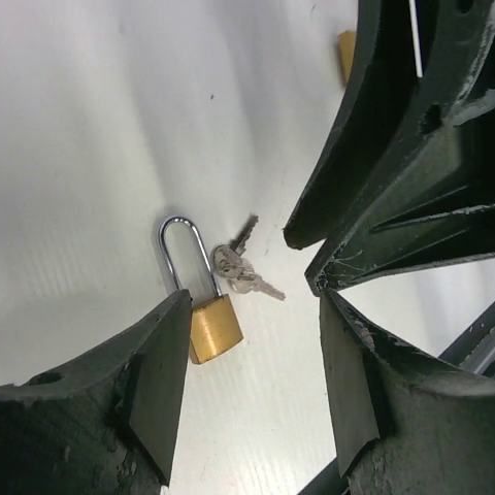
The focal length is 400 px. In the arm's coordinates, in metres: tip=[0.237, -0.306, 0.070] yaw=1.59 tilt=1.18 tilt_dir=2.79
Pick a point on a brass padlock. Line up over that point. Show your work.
Brass padlock: at (217, 334)
Going straight down, the gripper lands at: (168, 302)
Offset right in the image ≈ 0.021 m
Offset up in the image ≈ -0.015 m
Image right, in the arm's axes = (cos(yaw), sin(yaw)) = (cos(1.59), sin(1.59)) = (-0.019, 1.000)
Image up, in the arm's axes = (-sin(yaw), cos(yaw)) = (-1.000, -0.019)
Move = offset right × image right + offset up × image up = 0.021 × (-0.019, 1.000) + (-0.015) × (-1.000, -0.019) = (0.015, 0.021) m
New position = tip + move = (0.237, -0.306) + (0.015, 0.021) = (0.252, -0.285) m
Length of the move = √(0.015² + 0.021²) = 0.026 m
Lined up before moving (within 0.02 m)? 0.026 ≥ 0.02, so no
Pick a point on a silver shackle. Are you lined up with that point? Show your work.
Silver shackle: at (170, 221)
Going straight down, the gripper lands at: (168, 302)
Offset right in the image ≈ -0.001 m
Offset up in the image ≈ 0.040 m
Image right, in the arm's axes = (cos(yaw), sin(yaw)) = (cos(1.59), sin(1.59)) = (-0.019, 1.000)
Image up, in the arm's axes = (-sin(yaw), cos(yaw)) = (-1.000, -0.019)
Move = offset right × image right + offset up × image up = -0.001 × (-0.019, 1.000) + 0.040 × (-1.000, -0.019) = (-0.040, -0.002) m
New position = tip + move = (0.237, -0.306) + (-0.040, -0.002) = (0.197, -0.308) m
Length of the move = √((-0.040)² + (-0.002)²) = 0.040 m
Lined up (within 0.02 m)? 0.040 ≥ 0.02, so no
